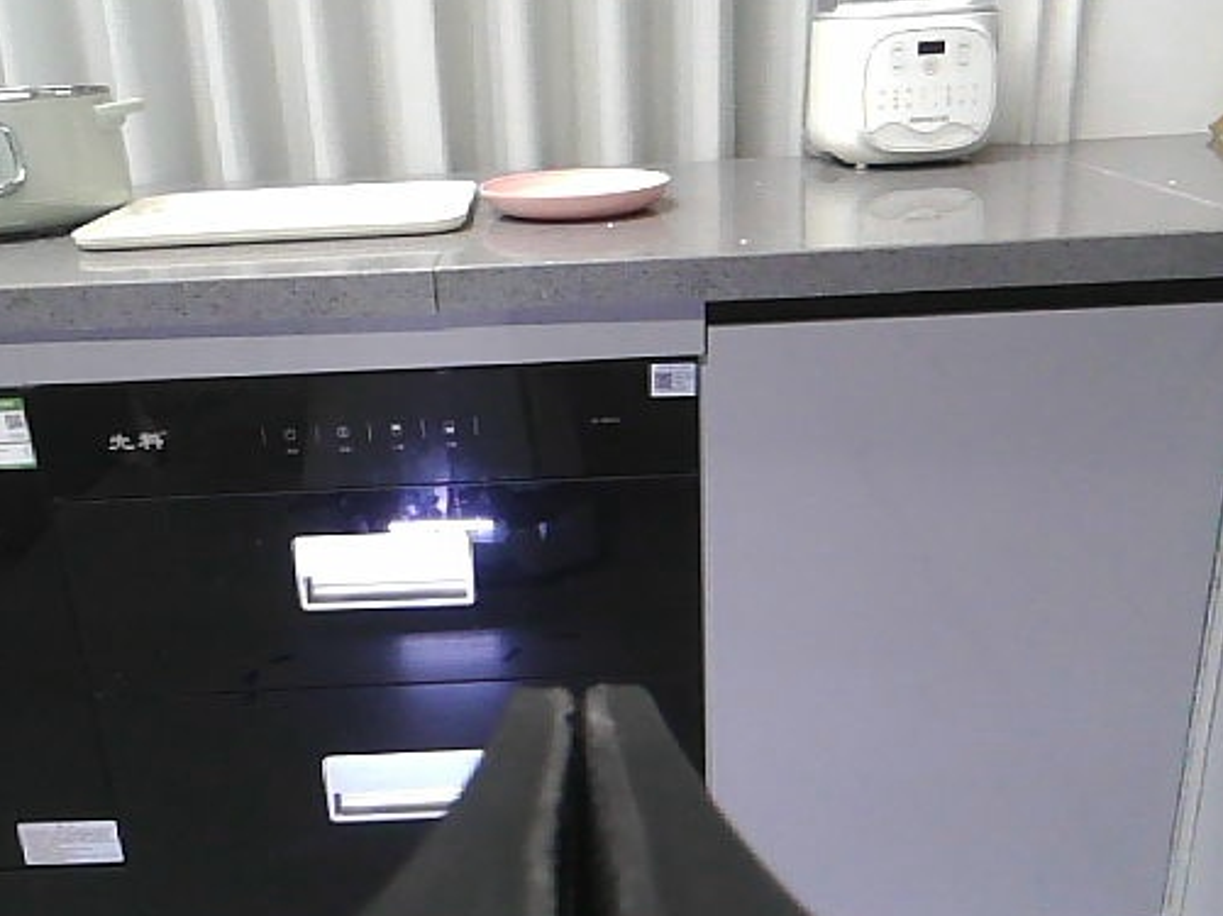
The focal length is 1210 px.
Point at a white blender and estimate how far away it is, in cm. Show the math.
Pixel: (904, 30)
Edge pixels: (809, 46), (994, 46)
Size in the image = 994 - 809 = 185 px
Real size ≈ 19.9 cm
Depth = focal length · real size / size in the image = 1210 · 19.9 / 185 = 130.2 cm
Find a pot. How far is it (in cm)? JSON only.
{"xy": [3, 159], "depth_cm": 115.3}
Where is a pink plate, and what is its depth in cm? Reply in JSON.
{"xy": [572, 194], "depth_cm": 120.3}
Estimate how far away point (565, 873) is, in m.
0.09
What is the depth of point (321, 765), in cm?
120.2
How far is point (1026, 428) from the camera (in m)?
1.06
